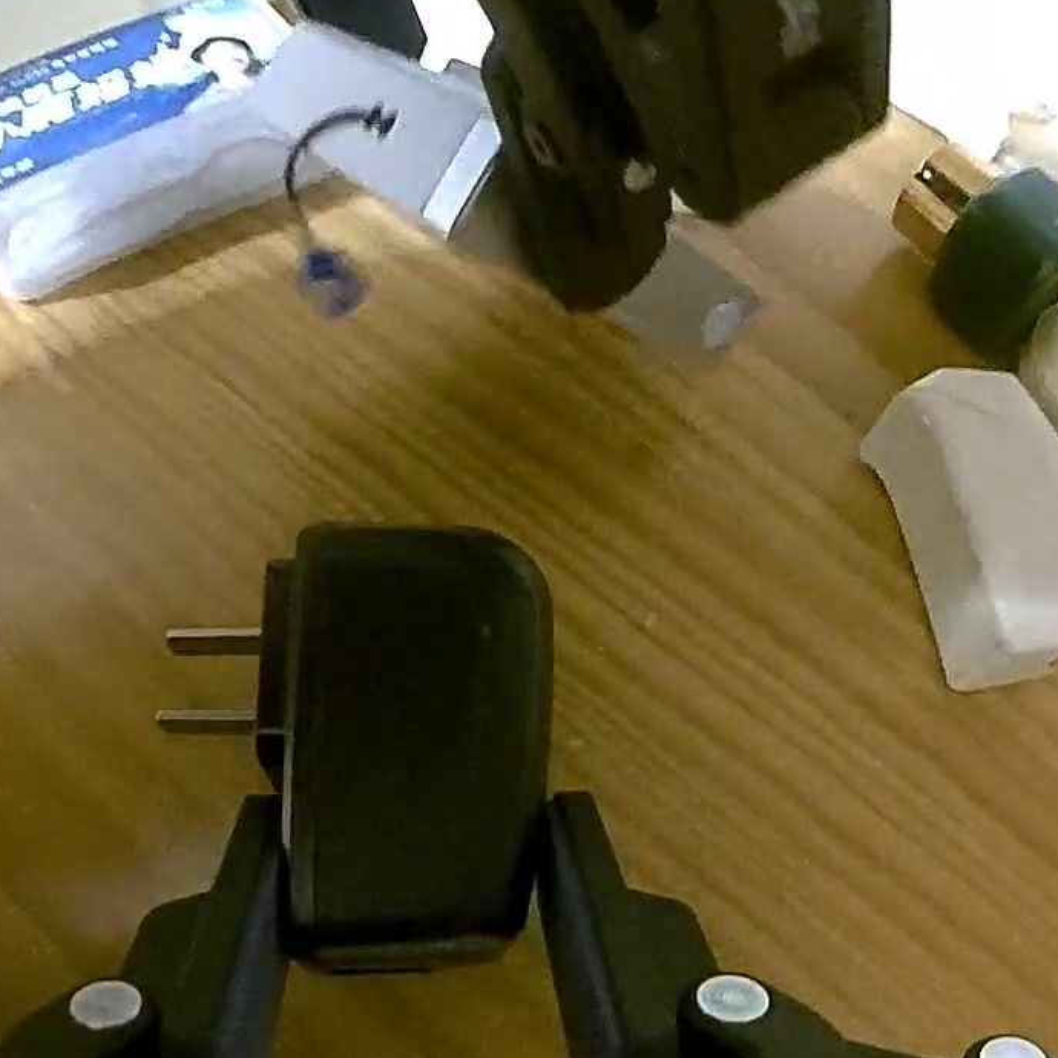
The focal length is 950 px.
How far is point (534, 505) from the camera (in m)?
0.18
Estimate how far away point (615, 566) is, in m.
0.17
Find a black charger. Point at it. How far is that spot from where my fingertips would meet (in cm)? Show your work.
Where the fingertips would meet: pixel (429, 838), depth ≈ 12.9 cm
Black charger: pixel (402, 701), depth ≈ 10.9 cm
Ahead = object depth - fingertip depth = 10.9 - 12.9 = -2.0 cm
Right of the fingertips ≈ -0.3 cm
Down from the fingertips ≈ -2.2 cm
Straight-line distance = √(ahead² + right² + down²) = √((-2.0)² + (-0.3)² + (-2.2)²) = 3.0 cm
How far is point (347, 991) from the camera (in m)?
0.14
